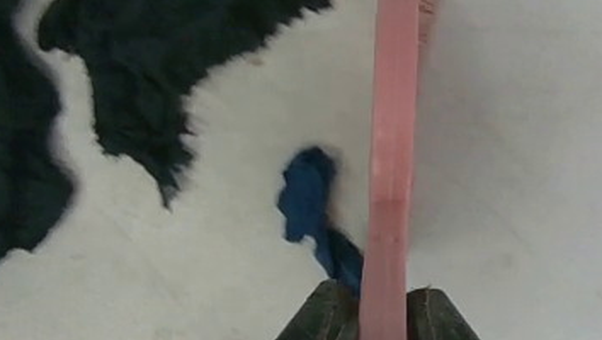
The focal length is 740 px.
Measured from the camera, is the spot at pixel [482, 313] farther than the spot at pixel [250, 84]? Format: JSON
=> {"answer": true}
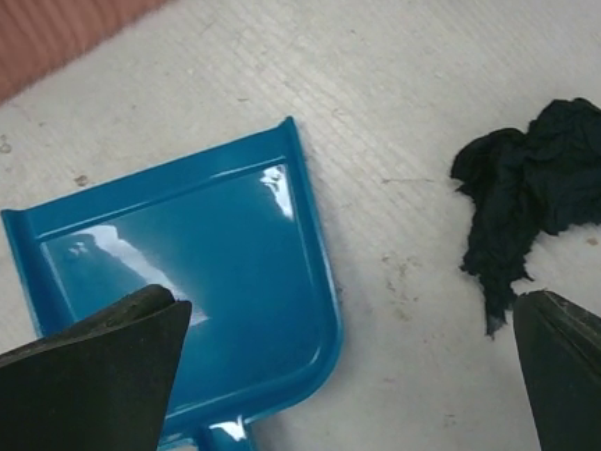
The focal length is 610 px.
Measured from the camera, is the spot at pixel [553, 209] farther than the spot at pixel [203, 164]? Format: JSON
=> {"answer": false}
